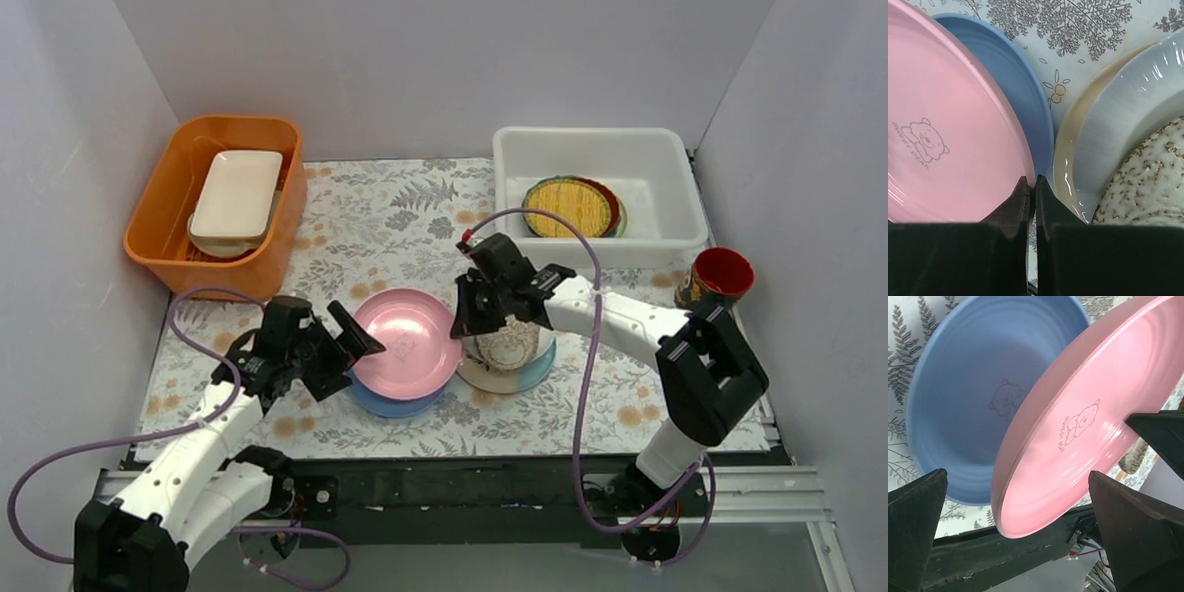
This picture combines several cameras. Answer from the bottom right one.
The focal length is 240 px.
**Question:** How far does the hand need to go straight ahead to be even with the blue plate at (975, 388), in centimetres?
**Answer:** Looking down the gripper's axis, the fingertips are behind the blue plate at (975, 388) by 8.5 centimetres.

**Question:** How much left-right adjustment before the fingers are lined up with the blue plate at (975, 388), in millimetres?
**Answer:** The sideways correction needed to align the end effector with the blue plate at (975, 388) is 36 millimetres to the left.

